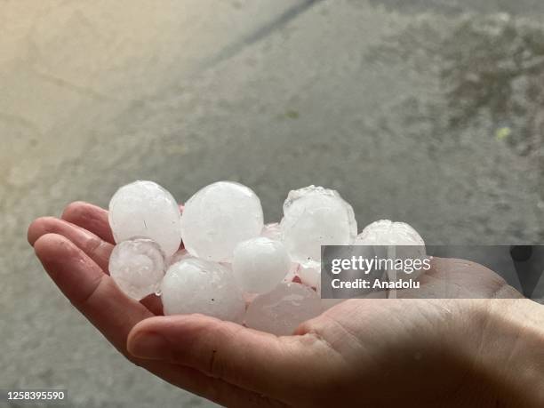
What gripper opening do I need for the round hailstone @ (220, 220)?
The round hailstone @ (220, 220) is roughly 0.031 m across.

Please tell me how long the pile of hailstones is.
The actual length of the pile of hailstones is close to 0.106 m.

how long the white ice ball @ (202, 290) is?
The physical length of the white ice ball @ (202, 290) comes to roughly 0.028 m.

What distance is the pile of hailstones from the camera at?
The estimated depth of the pile of hailstones from the camera is 0.354 m.

